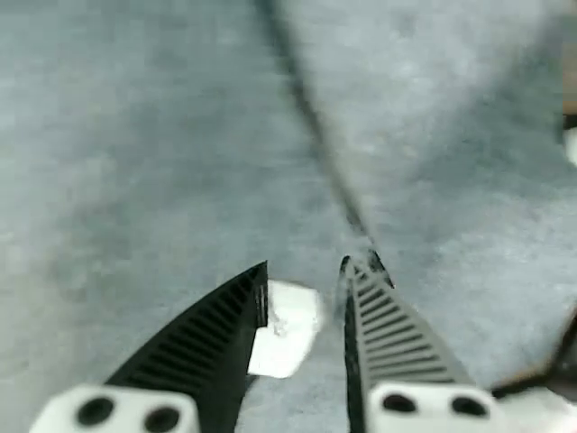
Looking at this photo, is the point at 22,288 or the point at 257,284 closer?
the point at 257,284

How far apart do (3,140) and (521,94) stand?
0.198m

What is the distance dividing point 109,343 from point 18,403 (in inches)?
3.26

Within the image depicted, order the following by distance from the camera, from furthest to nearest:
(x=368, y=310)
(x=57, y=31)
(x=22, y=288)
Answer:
(x=22, y=288), (x=57, y=31), (x=368, y=310)

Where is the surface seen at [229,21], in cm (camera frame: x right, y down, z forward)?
(-2.0, -6.6, 13.8)

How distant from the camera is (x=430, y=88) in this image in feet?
0.499

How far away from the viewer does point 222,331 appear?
0.331ft

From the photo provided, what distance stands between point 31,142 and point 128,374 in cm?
11.6

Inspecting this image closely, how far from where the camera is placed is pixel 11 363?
221 mm

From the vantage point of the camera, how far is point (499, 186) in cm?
17.3

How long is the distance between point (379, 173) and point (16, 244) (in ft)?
0.533

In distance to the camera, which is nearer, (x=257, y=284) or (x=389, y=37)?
(x=257, y=284)

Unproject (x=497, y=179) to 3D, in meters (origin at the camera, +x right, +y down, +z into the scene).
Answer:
(0.087, -0.016, 0.172)

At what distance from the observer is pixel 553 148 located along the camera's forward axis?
0.163 metres

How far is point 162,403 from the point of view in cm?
7.2

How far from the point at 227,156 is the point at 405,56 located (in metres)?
0.075

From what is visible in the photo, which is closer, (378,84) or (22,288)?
(378,84)

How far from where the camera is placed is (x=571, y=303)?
206mm

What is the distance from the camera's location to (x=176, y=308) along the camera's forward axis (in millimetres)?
202

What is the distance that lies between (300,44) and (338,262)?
0.097 metres

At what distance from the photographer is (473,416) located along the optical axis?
7.1 cm

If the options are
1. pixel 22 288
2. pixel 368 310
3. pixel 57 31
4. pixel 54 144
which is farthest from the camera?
pixel 22 288

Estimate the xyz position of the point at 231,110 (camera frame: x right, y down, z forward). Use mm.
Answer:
(-21, -40, 153)
